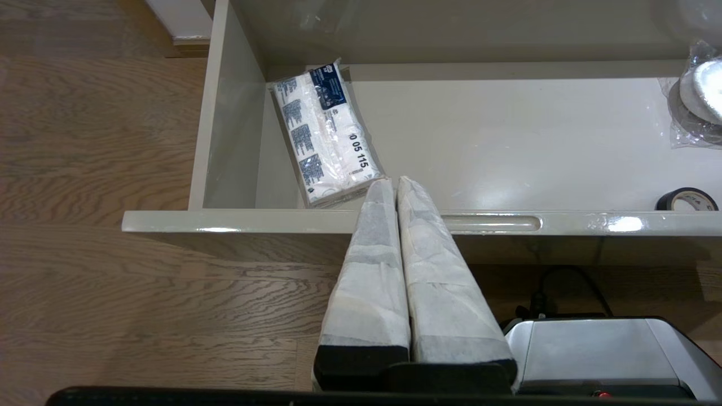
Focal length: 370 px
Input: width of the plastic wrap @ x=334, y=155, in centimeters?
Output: Approximately 10.0 cm
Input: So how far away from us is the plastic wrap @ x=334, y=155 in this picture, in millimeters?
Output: Approximately 492 mm
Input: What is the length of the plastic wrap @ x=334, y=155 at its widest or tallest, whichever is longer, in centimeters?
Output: Approximately 19.4 cm
